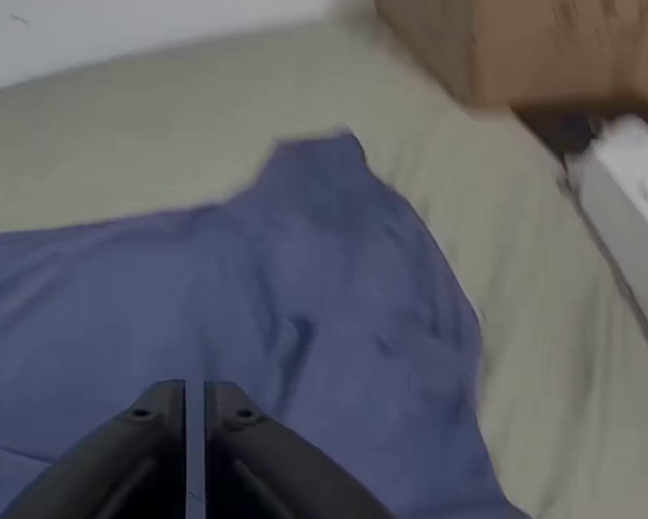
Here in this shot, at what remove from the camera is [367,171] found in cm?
54.2

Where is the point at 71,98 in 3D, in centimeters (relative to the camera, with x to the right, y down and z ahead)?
(-54.2, -34.9, 86.5)

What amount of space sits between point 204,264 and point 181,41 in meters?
0.845

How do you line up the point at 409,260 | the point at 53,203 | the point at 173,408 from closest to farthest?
the point at 173,408, the point at 409,260, the point at 53,203

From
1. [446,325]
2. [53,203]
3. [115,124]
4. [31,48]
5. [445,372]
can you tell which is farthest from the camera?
[31,48]

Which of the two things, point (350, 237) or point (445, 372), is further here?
point (350, 237)

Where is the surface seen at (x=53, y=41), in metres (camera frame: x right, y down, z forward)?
(-0.690, -0.573, 0.978)

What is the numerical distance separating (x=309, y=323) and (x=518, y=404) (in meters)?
0.182

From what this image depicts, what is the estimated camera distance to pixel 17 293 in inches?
16.55

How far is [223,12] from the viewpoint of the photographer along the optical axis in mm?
1020

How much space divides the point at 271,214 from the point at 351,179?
0.341 ft

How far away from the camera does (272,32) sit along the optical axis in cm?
107.1

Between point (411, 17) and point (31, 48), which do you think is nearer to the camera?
point (411, 17)

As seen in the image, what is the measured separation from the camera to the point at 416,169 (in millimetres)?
575

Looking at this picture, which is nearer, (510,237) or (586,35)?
(510,237)

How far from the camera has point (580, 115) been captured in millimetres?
666

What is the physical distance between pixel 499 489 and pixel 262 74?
79.5 centimetres

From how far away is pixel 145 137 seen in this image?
0.682 meters

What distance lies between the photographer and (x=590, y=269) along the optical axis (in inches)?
17.24

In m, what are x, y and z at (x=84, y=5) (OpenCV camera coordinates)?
(-0.576, -0.640, 0.935)

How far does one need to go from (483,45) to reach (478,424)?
1.582 ft

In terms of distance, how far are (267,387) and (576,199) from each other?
0.419 meters

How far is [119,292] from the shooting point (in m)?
0.426
